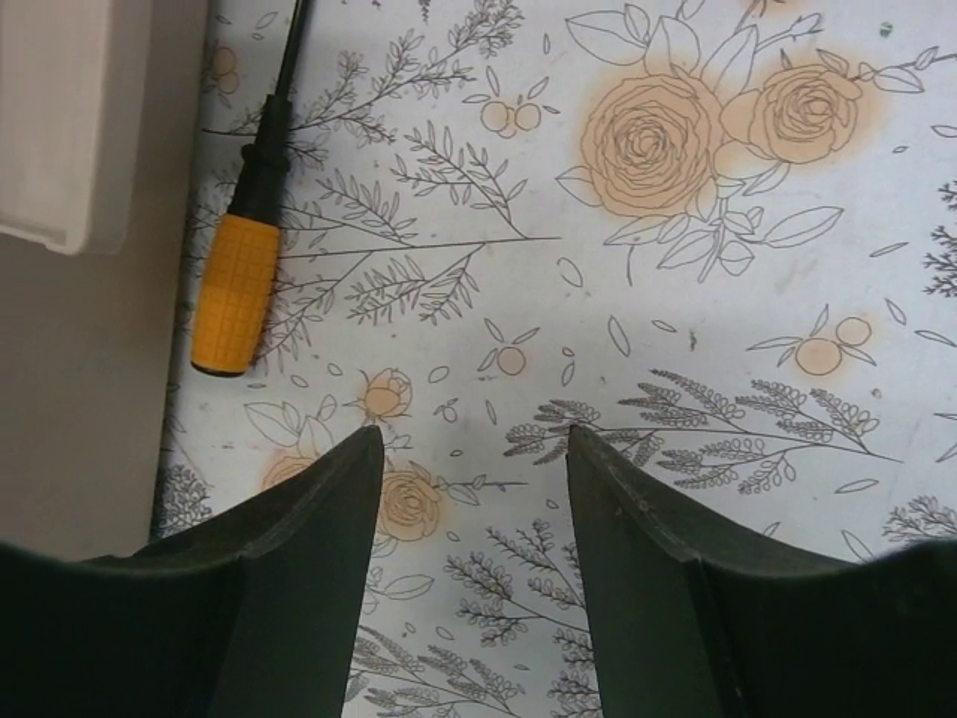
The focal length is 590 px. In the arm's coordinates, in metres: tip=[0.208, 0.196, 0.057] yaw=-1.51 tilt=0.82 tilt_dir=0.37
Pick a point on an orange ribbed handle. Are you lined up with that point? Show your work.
Orange ribbed handle: pixel (241, 265)
Going straight down, the gripper lands at: (517, 413)
Gap right in the picture ≈ -0.090 m
Gap up in the picture ≈ 0.049 m
Picture right, in the arm's axes = (cos(yaw), sin(yaw)) = (cos(-1.51), sin(-1.51)) = (0.061, -0.998)
Picture up, in the arm's axes = (-sin(yaw), cos(yaw)) = (0.998, 0.061)
Move = gap right * picture right + gap up * picture up = -0.090 * (0.061, -0.998) + 0.049 * (0.998, 0.061) = (0.043, 0.093) m
Target = tip + move = (0.208, 0.196) + (0.043, 0.093) = (0.251, 0.289) m
Length of the move = sqrt(0.043^2 + 0.093^2) = 0.102 m
Lined up (within 0.02 m)? 0.102 >= 0.02, so no
